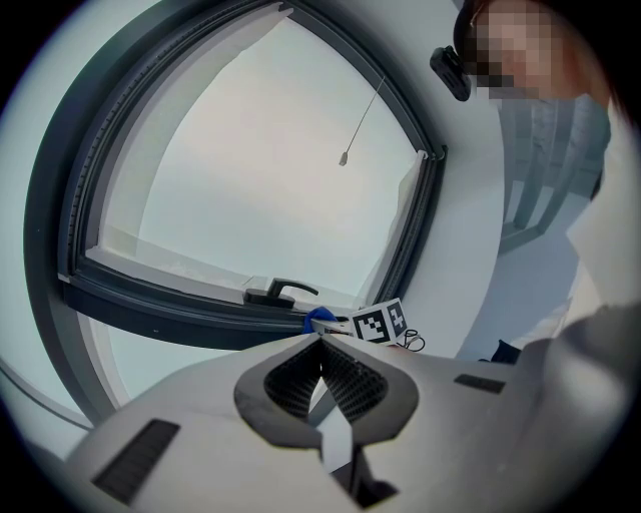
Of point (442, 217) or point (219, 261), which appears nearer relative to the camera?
point (219, 261)

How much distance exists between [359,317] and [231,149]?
1.235 ft

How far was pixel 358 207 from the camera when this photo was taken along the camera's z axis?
0.418 meters

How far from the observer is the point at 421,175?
20.24 inches

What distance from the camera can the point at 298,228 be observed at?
343 millimetres

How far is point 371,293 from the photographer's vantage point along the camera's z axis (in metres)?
0.544

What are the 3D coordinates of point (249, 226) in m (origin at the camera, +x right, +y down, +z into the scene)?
(-0.138, -0.063, 0.286)

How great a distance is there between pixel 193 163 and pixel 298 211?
0.756 ft

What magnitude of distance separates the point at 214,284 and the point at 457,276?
66.9 cm

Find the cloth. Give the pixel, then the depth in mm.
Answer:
(319,314), 330 mm

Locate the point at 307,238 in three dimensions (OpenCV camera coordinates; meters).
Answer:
(-0.026, -0.047, 0.362)

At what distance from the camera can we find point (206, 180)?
219 mm

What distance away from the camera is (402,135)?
447 mm

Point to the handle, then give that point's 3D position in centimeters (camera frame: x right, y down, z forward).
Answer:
[281, 294], at (-8.7, 8.5, 34.8)

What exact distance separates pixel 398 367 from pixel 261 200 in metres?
0.320

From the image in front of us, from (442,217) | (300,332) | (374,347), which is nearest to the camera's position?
(374,347)

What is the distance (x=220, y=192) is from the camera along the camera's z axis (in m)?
0.239

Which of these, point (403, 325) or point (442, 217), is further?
point (442, 217)

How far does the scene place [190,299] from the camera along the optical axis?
0.206 m
